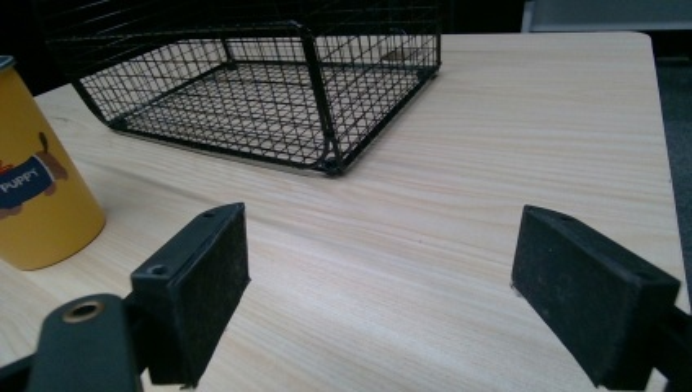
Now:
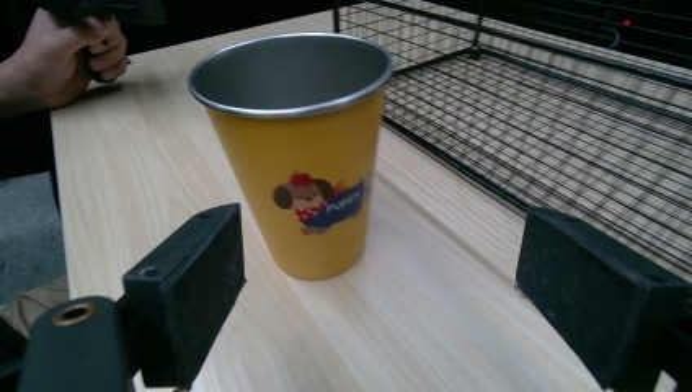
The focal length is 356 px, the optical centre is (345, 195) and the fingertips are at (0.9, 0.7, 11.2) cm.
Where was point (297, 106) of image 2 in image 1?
out of view
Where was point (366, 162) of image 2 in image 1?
[29, 141]
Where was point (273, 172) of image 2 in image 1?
out of view
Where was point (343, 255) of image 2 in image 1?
[73, 234]
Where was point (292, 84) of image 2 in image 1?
out of view
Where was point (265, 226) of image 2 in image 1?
out of view
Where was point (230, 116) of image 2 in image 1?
out of view
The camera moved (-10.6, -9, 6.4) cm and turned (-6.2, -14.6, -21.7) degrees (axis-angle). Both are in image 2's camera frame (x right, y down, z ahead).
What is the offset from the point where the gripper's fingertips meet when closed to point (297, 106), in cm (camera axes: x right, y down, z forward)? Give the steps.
Match in image 1: out of view, so can't triangulate
Depth by eye ≈ 20.2 cm
Right of the camera = (x - centre x) · depth / focal length = (297 - 345) · 20.2 / 356 = -2.7 cm
Down from the camera = (y - centre y) · depth / focal length = (106 - 195) · 20.2 / 356 = -5.0 cm
Offset = (right, down, depth) - fingertips = (-2.7, -5.0, 20.2) - (0.9, 0.7, 11.2) = (-3.6, -5.7, 9.0) cm
Would the fingertips close on that exact spot? no
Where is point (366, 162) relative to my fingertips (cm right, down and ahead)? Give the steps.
Match in image 1: (29, 141)
Lens distortion: small
With the camera's turn undone = (29, 141) rotated by (6.2, 14.6, 21.7) degrees = (196, 28)
Parallax in x = 196 - 366 = -170 px
Pixels from centre = 196 - 345 = -149 px
Depth = (focal length · move right - pixels from centre · move ahead) / parallax = (356 · (-10.6) - (-149) · 6.4) / (-170) = (-3773.6 - (-953.6)) / (-170) = -2820 / (-170) = 16.6 cm
Right of the camera = (x - centre x) · depth / focal length = (366 - 345) · 16.6 / 356 = 1.0 cm
Down from the camera = (y - centre y) · depth / focal length = (162 - 195) · 16.6 / 356 = -1.5 cm
Offset = (right, down, depth) - fingertips = (1.0, -1.5, 16.6) - (0.9, 0.7, 11.2) = (0.1, -2.2, 5.4) cm
Would the fingertips close on that exact spot? no
